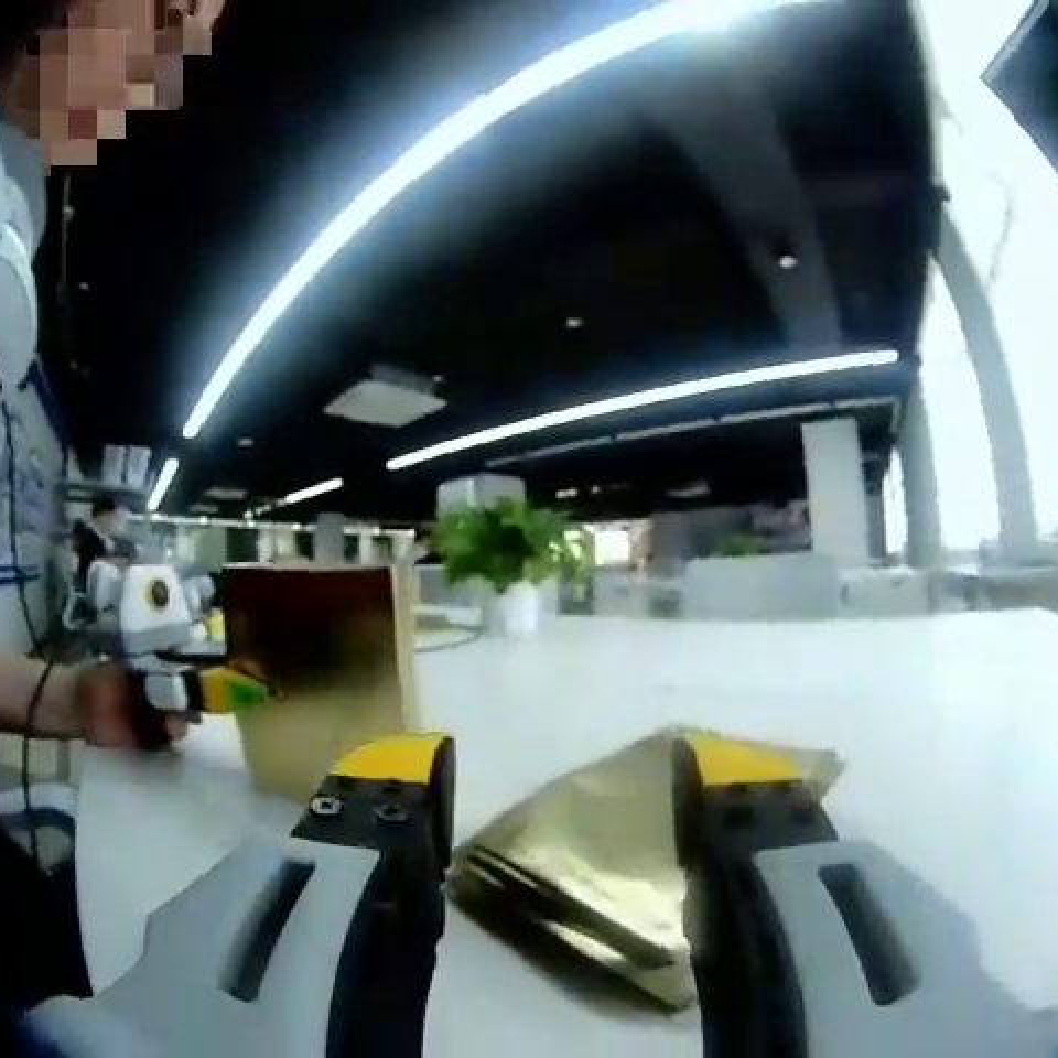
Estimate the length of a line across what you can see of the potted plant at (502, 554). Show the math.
Real size ≈ 25.1 cm
Endpoints: (450, 513), (539, 583)
Size in pixels = √((539 - 450)² + (583 - 513)²) = 113 px
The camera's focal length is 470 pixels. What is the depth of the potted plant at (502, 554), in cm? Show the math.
Depth = focal length · real size / size in pixels = 470 · 25.1 / 113 = 104.4 cm
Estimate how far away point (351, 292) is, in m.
2.787
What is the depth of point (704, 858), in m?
0.064
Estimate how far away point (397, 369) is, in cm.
392.5
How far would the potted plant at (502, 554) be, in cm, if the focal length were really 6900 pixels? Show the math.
Depth = focal length · real size / size in pixels = 6900 · 25.1 / 113 = 1532.7 cm
